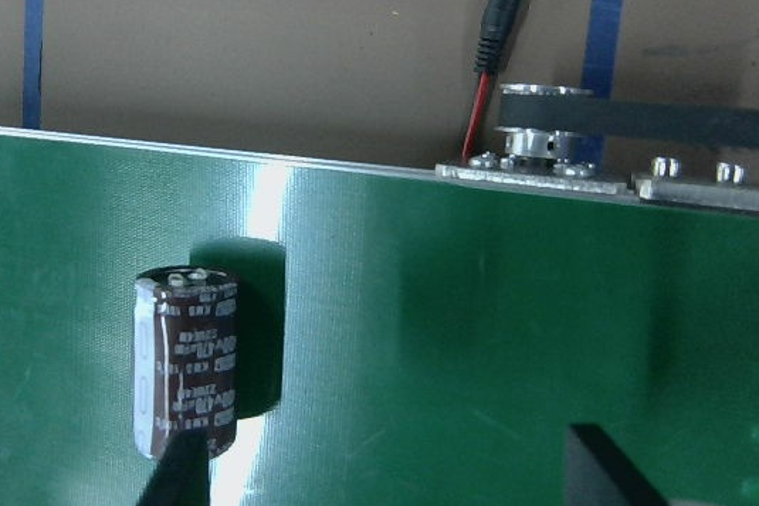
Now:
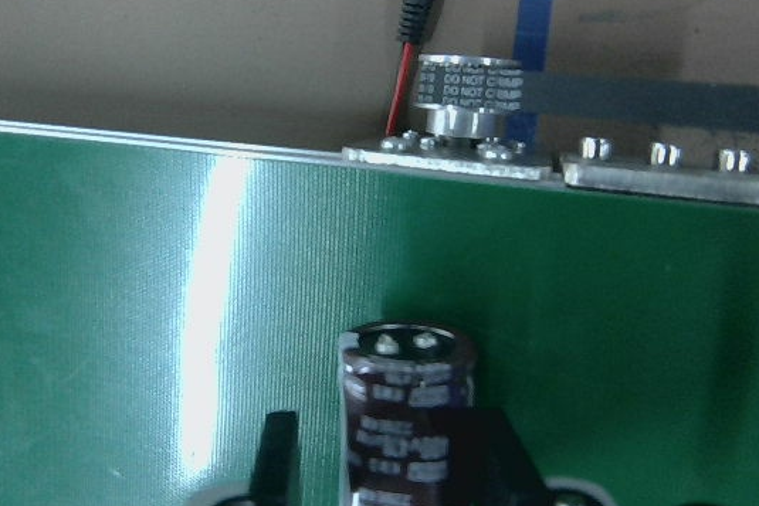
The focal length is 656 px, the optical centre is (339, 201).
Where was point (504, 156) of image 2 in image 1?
[582, 173]
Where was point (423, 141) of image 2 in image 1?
[503, 160]
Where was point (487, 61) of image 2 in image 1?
[562, 90]
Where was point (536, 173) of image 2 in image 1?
[613, 188]
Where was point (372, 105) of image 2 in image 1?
[449, 129]
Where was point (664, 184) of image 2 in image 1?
[731, 199]
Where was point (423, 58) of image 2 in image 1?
[503, 87]
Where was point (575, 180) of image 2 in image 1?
[649, 194]
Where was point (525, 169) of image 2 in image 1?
[603, 184]
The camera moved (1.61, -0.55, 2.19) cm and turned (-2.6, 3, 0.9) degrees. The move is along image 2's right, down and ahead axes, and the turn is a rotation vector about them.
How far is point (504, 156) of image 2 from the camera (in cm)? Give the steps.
Match in image 1: (582, 173)
Lens distortion: small
Corrected for the turn = (582, 173) rotated by (2.6, -3, -0.9) degrees = (544, 140)
Disparity in x = 544 - 504 = 40 px
Pixels from centre = 544 - 339 = 205 px
Depth = (focal length · move right - pixels from centre · move ahead) / disparity = (656 · 1.61 - 205 · 2.19) / 40 = (1056.16 - 448.95) / 40 = 607.21 / 40 = 15.2 cm
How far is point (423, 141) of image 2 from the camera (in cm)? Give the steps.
Match in image 1: (503, 160)
Lens distortion: small
Corrected for the turn = (503, 160) rotated by (2.6, -3, -0.9) degrees = (467, 128)
Disparity in x = 467 - 423 = 44 px
Pixels from centre = 467 - 339 = 128 px
Depth = (focal length · move right - pixels from centre · move ahead) / disparity = (656 · 1.61 - 128 · 2.19) / 44 = (1056.16 - 280.32) / 44 = 775.84 / 44 = 17.6 cm
